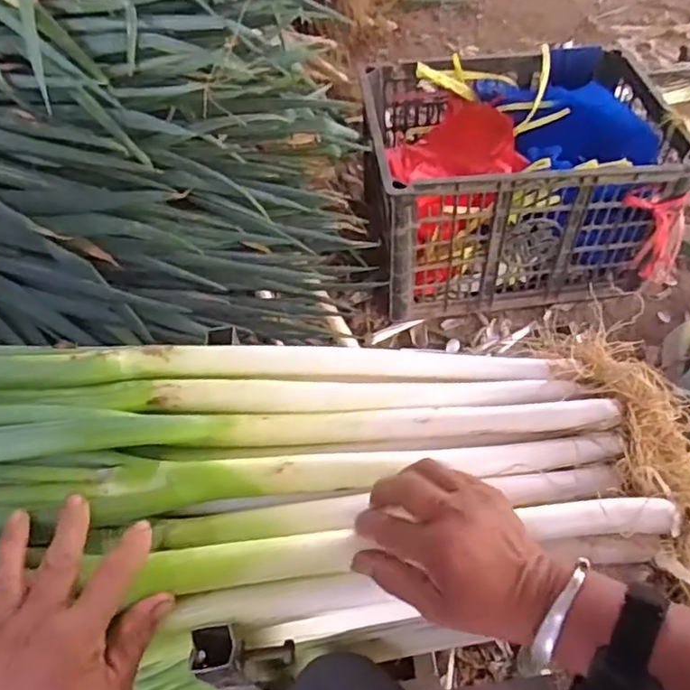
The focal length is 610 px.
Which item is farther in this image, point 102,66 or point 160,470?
point 102,66

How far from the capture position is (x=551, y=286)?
3.488 ft

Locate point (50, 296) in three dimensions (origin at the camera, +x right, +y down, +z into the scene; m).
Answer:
(-0.351, -0.058, 0.760)

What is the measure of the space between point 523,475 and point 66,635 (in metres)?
0.305

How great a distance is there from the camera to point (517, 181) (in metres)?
0.865

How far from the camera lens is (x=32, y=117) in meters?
0.677

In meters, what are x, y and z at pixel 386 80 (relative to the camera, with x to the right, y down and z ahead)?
(0.074, -0.463, 1.063)

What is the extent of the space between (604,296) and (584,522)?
2.461ft

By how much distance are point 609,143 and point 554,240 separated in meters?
0.174

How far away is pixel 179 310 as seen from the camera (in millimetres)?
771

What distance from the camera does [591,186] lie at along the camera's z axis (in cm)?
86.9

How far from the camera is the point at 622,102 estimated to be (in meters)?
1.020

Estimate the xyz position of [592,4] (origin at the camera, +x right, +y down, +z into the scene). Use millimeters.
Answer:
(773, -1062, 1835)

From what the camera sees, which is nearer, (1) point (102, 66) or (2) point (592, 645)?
(2) point (592, 645)

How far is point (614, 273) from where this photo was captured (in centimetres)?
102.6

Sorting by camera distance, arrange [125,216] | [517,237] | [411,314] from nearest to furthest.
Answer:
[125,216]
[517,237]
[411,314]

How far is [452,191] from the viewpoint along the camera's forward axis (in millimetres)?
871

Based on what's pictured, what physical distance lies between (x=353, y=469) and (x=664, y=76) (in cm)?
158.1

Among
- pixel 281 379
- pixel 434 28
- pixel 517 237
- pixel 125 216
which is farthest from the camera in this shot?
pixel 434 28

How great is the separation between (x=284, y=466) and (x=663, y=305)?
2.920ft

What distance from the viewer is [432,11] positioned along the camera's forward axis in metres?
1.777

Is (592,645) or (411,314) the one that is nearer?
(592,645)

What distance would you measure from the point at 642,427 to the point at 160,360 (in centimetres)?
36.8
